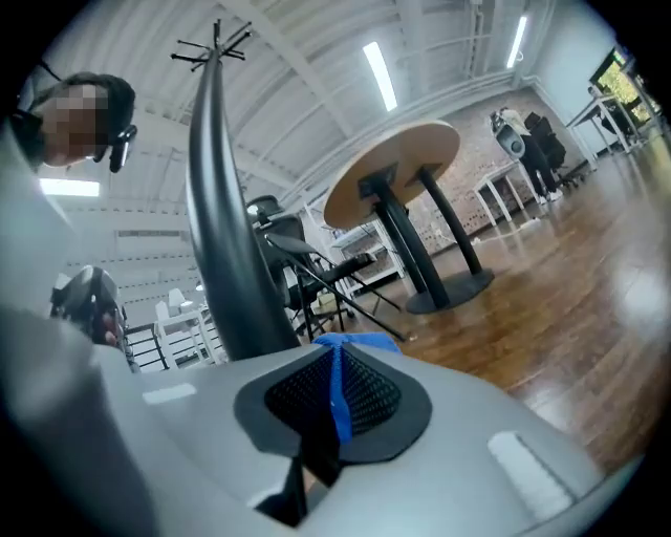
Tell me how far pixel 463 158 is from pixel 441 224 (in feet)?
4.513

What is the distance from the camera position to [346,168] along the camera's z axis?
57.1 cm

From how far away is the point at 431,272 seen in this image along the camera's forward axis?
0.708 m

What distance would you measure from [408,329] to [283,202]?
3651mm

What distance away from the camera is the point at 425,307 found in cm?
79.3

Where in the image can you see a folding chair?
[314,267]

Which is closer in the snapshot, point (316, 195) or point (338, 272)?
point (338, 272)

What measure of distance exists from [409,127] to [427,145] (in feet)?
0.659

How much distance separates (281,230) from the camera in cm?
113.9

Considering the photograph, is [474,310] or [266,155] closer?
[474,310]

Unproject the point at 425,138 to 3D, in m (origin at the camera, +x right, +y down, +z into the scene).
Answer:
(0.379, -0.550, 0.522)

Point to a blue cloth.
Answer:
[338, 394]

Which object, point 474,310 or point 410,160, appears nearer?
point 474,310

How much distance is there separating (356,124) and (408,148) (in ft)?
9.848

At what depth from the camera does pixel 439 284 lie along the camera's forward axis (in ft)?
2.302

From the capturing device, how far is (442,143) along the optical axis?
584mm

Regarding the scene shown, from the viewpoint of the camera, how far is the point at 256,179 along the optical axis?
2.821 m

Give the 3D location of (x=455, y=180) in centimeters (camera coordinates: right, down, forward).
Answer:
(210.6, -151.7, 223.4)

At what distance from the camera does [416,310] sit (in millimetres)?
816
